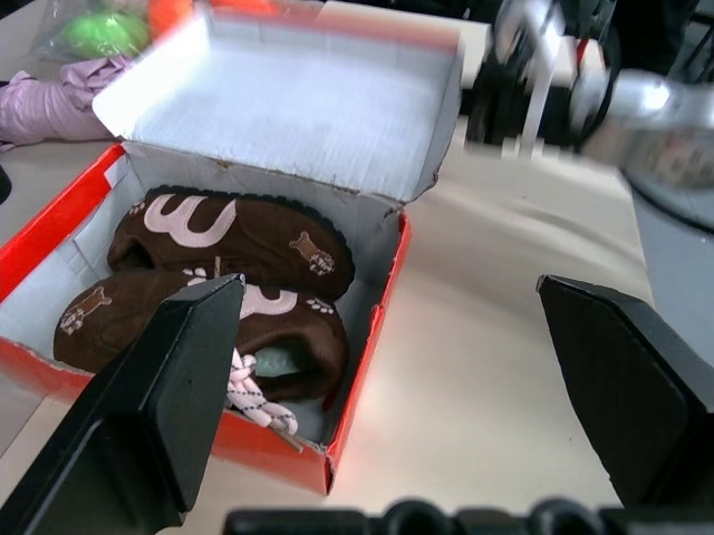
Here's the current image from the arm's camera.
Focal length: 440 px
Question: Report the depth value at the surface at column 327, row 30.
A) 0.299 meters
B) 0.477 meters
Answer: A

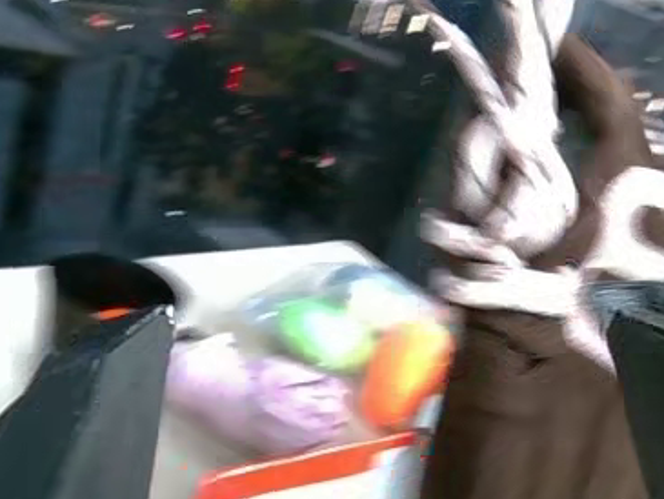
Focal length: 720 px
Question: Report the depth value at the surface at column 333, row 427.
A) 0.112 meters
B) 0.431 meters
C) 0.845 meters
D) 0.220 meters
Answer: B

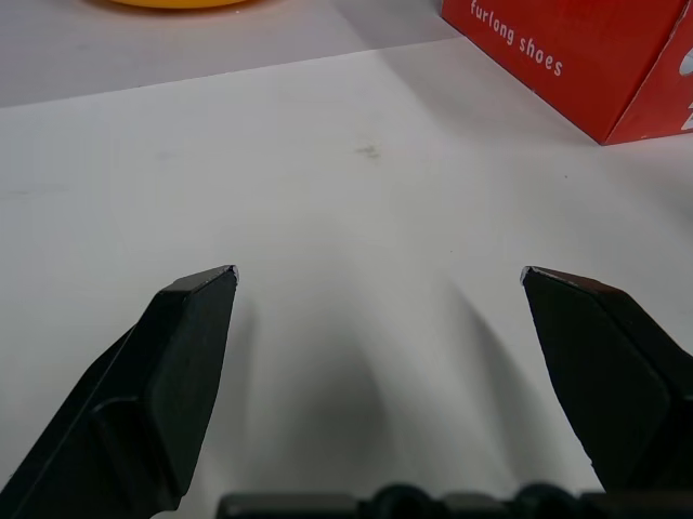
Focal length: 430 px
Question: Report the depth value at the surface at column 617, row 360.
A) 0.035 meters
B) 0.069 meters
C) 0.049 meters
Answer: B

